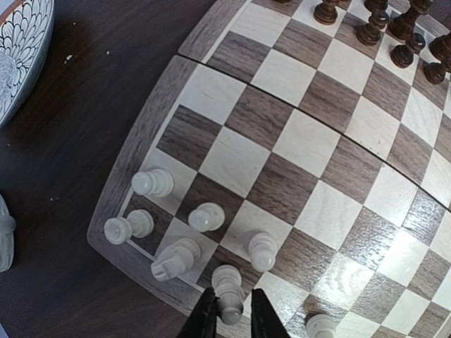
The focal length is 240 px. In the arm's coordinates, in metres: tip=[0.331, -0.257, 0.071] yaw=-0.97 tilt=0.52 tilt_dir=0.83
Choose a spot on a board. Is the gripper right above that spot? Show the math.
Board: pixel (284, 122)
Spot straight below the gripper: (234, 298)
Offset right in the image: about 0.023 m
Offset up in the image: about 0.085 m
Image right, in the arm's axes = (cos(yaw), sin(yaw)) = (cos(-0.97), sin(-0.97)) = (0.565, -0.825)
Image up, in the arm's axes = (-sin(yaw), cos(yaw)) = (0.825, 0.565)
Move = offset right * image right + offset up * image up = 0.023 * (0.565, -0.825) + 0.085 * (0.825, 0.565) = (0.083, 0.029) m
Target = tip + move = (0.331, -0.257) + (0.083, 0.029) = (0.414, -0.228) m
Length of the move = sqrt(0.083^2 + 0.029^2) = 0.088 m
Lined up (within 0.02 m)? 0.088 >= 0.02, so no
